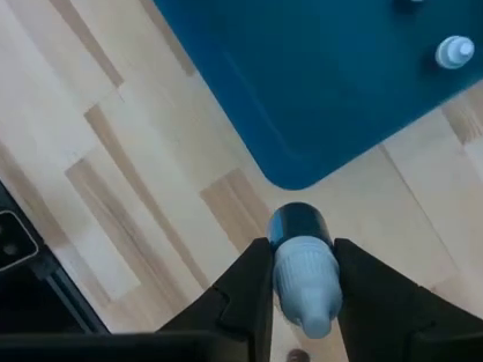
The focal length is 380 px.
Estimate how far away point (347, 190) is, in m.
0.27
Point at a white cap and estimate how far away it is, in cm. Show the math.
Location: (455, 51)
Edges: (436, 52), (474, 52)
Size in the image = 474 - 436 = 38 px
Physical size ≈ 2.1 cm
Depth = focal length * physical size / size in the image = 380 * 2.1 / 38 = 21.0 cm
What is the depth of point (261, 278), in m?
0.08
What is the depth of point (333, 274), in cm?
8.9
